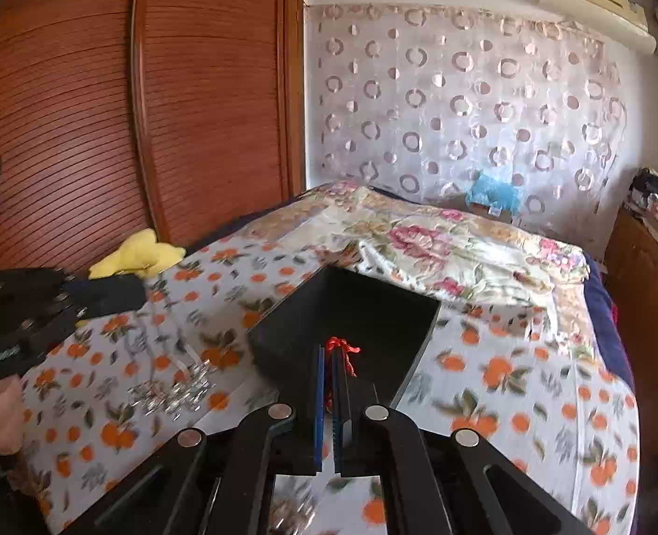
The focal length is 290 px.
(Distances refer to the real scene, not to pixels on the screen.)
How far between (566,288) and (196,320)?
3.811 ft

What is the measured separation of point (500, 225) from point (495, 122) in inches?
34.66

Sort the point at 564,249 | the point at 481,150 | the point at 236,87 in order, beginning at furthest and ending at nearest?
1. the point at 481,150
2. the point at 564,249
3. the point at 236,87

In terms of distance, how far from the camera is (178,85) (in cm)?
72.3

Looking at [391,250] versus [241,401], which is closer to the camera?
[241,401]

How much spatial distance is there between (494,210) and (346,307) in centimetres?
170.7

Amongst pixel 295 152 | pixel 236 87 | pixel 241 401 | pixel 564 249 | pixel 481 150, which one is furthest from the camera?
pixel 481 150

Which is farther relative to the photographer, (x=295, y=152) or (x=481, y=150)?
(x=481, y=150)

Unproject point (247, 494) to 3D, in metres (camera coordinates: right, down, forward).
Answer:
(-0.017, 0.048, 0.045)

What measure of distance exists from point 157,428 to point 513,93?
7.105 feet

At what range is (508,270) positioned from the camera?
0.907 m

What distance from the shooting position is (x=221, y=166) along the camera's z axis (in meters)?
1.025

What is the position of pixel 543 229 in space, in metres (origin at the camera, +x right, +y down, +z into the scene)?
(1.476, -0.285, 1.580)

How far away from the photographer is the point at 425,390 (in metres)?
0.234

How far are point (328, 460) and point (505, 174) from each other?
6.707ft

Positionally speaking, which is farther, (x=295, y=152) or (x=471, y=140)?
(x=471, y=140)

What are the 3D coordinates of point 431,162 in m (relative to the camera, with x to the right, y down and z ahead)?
(0.720, -0.752, 1.860)

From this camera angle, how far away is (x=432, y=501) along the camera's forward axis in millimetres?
42

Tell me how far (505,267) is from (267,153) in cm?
110.3

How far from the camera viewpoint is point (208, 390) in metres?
0.236

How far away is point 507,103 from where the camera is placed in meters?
1.382

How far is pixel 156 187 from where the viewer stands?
792 mm

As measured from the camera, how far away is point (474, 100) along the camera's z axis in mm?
1491
